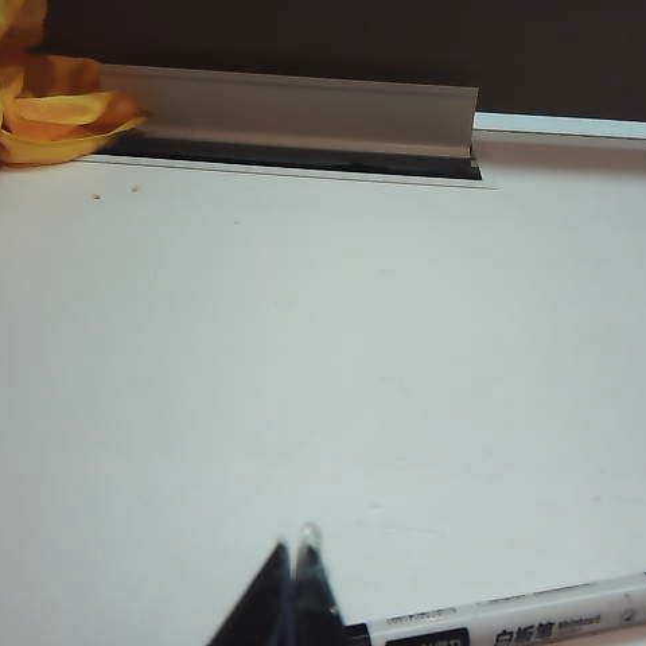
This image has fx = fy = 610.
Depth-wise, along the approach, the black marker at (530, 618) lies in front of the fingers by 2.8 inches.
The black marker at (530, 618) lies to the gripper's right.
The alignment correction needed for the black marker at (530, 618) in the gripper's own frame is 2.7 inches to the right and 4.4 inches down.
